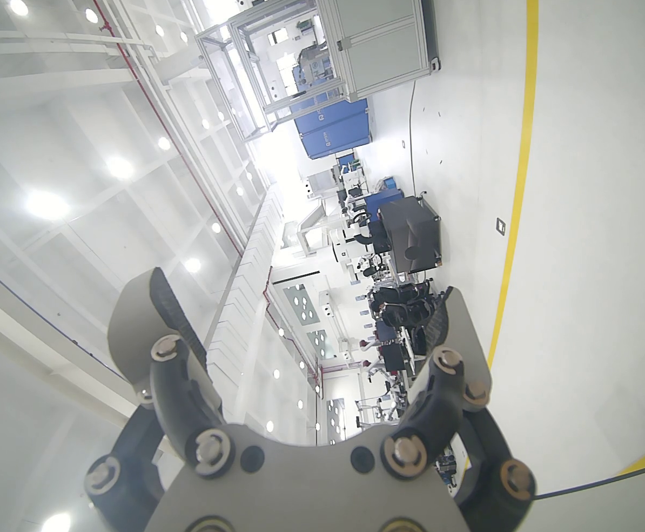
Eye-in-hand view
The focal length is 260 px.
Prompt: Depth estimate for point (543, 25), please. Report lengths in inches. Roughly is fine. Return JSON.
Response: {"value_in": 37}

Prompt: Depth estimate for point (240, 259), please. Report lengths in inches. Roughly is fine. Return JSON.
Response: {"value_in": 256}

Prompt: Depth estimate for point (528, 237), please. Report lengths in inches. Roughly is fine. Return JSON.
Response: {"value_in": 57}

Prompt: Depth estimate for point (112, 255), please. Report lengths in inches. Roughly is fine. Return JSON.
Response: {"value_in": 144}

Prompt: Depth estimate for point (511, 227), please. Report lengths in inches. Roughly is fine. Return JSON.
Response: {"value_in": 64}

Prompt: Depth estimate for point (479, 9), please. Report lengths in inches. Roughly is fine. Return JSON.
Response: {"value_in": 51}

